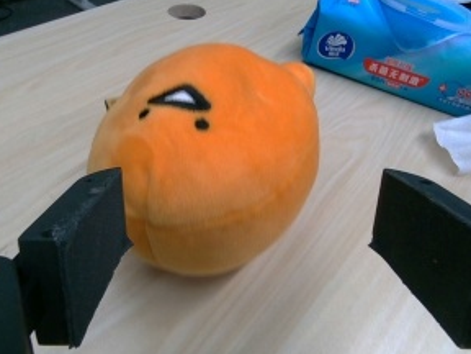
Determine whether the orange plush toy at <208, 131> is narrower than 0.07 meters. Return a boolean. false
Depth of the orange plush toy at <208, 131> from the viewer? It's roughly 14.8 centimeters from the lens.
